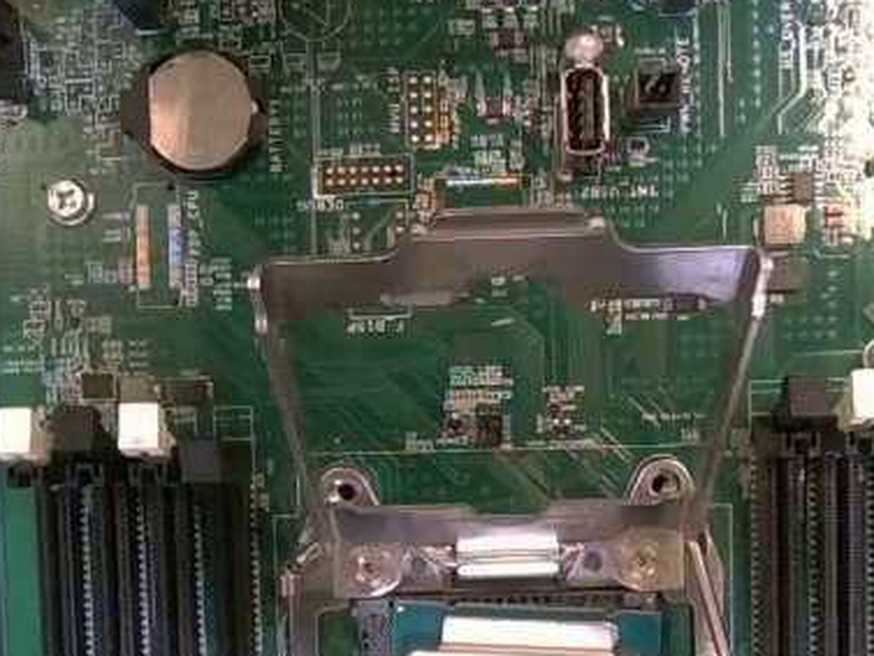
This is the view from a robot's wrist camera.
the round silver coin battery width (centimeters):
2.4
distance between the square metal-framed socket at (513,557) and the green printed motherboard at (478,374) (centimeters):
3.3
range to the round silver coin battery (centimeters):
15.6
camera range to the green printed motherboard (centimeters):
16.2
